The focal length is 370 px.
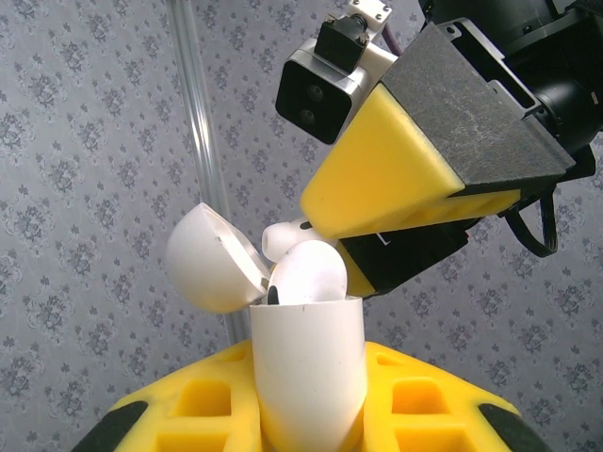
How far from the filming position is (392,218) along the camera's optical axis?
0.09 metres

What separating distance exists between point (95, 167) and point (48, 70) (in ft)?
0.51

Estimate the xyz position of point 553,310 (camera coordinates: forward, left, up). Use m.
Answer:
(0.606, -0.421, -0.139)

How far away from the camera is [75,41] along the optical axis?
1.953 ft

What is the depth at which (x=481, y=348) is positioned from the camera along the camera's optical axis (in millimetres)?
660

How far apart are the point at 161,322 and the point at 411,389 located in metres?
0.69

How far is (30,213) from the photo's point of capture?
1.676 ft

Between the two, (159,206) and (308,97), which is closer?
(308,97)

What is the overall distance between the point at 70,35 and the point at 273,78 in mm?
359

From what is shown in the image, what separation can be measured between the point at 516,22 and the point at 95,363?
0.66 metres

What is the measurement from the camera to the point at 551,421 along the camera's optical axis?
0.63m

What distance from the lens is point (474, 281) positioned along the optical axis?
65.2cm

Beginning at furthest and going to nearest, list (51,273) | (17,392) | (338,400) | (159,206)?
(159,206)
(51,273)
(17,392)
(338,400)

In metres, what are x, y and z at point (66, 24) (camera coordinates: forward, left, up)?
(0.584, 0.373, 0.321)

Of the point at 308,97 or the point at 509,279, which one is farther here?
the point at 509,279

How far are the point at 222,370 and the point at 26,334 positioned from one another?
549 millimetres

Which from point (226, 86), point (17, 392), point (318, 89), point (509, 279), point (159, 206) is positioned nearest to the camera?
point (318, 89)

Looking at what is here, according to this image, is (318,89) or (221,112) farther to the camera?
(221,112)

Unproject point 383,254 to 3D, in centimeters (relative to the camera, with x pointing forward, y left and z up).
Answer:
(19.5, -4.4, -1.5)

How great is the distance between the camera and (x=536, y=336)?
621mm

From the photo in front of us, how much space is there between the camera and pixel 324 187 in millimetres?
93

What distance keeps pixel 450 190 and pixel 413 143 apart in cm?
1.5

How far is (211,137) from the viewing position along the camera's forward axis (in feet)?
2.73
